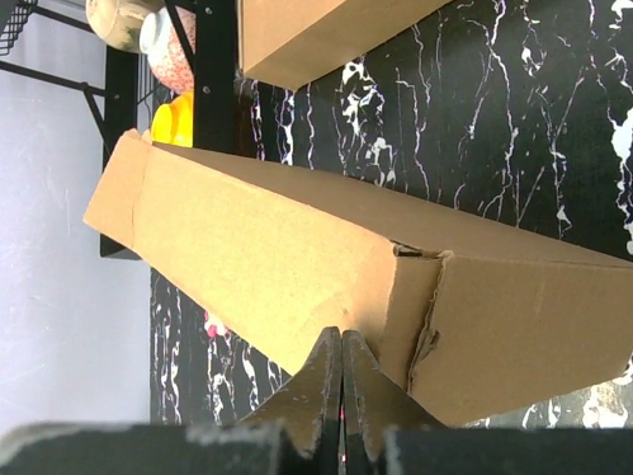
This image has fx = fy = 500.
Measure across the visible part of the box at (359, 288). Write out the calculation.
Actual size ≈ 32.4 cm
Edge pixels: (89, 207), (623, 368)
Apparent size = sqrt((623 - 89)^2 + (368 - 207)^2) = 558 px
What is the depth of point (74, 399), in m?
0.753
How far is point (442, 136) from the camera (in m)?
0.358
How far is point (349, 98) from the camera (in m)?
0.435
